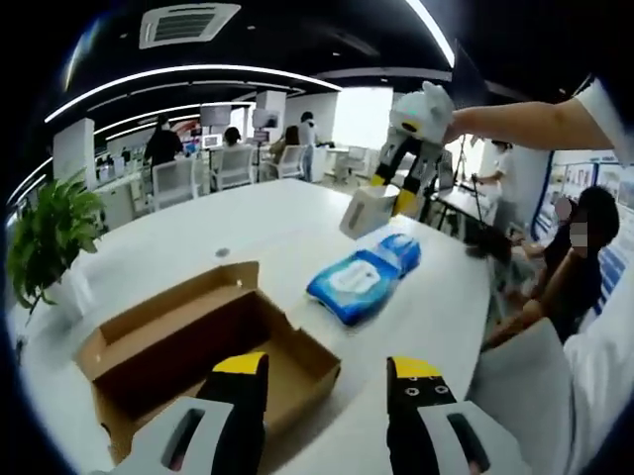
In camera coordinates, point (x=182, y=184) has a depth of 161.1 centimetres.
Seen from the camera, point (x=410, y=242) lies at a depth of 52.0 centimetres.
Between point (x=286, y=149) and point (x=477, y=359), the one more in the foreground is point (x=477, y=359).
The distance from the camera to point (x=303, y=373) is 25.8 centimetres.
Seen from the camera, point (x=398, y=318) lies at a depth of 37.1 centimetres.
